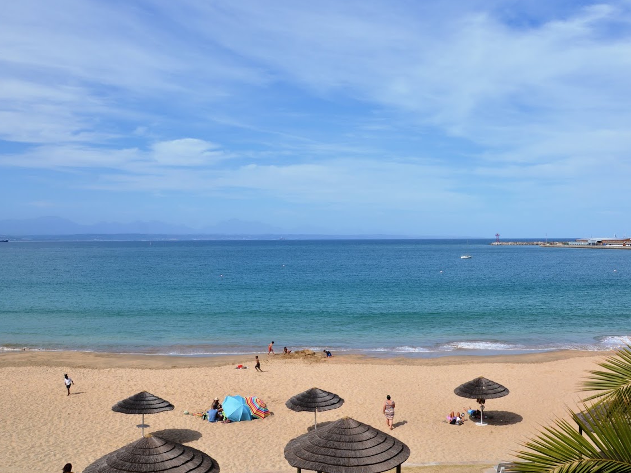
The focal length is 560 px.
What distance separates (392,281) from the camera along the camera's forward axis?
72559 mm

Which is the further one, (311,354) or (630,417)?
(311,354)

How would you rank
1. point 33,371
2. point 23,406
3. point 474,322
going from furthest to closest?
point 474,322
point 33,371
point 23,406

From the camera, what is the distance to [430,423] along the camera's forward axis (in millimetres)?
18042

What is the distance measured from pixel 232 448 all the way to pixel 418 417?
21.0 feet

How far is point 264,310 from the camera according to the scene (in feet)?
156

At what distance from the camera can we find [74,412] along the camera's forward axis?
19.8 meters

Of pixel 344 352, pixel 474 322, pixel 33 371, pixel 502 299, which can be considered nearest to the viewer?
pixel 33 371

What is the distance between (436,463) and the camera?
543 inches

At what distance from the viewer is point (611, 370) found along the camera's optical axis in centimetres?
513

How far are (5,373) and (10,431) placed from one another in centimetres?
978

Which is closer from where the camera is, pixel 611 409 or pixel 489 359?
pixel 611 409

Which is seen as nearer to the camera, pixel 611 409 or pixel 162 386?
pixel 611 409

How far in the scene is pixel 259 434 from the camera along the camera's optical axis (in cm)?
1717

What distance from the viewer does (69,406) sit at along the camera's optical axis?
20681 millimetres

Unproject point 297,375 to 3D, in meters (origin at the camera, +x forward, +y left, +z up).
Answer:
(25.18, 0.81, -6.25)

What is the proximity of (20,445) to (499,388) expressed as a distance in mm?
14283

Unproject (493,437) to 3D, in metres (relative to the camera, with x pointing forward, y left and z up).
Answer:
(16.61, -5.34, -6.06)

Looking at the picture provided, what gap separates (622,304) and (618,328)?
1227 cm

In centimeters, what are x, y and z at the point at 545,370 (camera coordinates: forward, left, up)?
(2555, -1069, -624)

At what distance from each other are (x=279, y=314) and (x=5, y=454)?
98.7 feet

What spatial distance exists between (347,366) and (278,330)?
12212mm

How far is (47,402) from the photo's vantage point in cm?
2113
